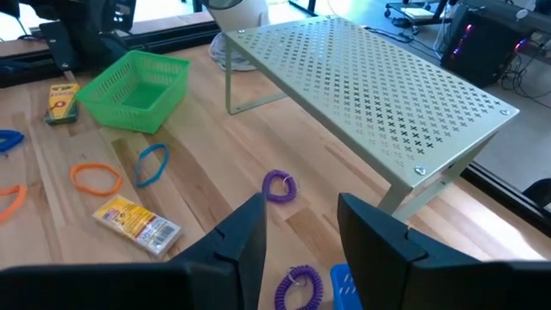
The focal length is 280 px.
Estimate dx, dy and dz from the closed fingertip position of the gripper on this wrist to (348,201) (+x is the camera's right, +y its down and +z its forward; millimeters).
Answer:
(12, -3, -15)

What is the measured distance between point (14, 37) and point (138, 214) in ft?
1.838

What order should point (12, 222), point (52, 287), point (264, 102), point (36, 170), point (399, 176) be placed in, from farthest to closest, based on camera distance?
point (264, 102) → point (36, 170) → point (12, 222) → point (399, 176) → point (52, 287)

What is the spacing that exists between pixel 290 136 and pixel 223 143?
108mm

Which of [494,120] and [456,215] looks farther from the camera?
[456,215]

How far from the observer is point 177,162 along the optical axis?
0.393 meters

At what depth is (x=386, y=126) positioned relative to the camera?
0.900 ft

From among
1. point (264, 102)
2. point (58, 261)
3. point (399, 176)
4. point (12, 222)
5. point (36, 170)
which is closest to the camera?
point (399, 176)

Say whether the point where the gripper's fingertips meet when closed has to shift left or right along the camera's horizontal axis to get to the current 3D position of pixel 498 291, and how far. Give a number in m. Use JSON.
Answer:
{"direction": "right", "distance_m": 0.019}

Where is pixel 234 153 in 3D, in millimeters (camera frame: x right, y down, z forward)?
(-69, -2, 417)

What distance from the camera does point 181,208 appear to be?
1.123ft

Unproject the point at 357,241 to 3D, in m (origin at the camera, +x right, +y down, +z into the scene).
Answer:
(0.023, 0.026, 0.084)

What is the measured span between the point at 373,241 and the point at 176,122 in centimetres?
43.0

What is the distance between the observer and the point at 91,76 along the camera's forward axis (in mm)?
514

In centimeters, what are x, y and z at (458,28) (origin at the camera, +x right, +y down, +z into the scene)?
(144.1, -102.4, 224.4)

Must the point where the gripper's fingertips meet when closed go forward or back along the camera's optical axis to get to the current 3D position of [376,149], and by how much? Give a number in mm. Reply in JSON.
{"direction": "forward", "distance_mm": 141}

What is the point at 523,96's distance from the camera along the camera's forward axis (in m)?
2.261

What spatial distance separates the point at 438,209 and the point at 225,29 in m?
0.464

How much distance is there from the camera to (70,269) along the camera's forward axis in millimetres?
34

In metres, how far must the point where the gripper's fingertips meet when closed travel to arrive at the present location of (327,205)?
0.269

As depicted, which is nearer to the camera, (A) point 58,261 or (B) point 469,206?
(A) point 58,261

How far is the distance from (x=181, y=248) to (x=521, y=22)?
2.685 m

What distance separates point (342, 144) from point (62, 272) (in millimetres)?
440

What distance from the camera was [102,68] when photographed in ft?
1.710

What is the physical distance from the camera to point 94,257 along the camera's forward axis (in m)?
0.290

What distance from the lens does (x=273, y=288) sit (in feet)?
0.950
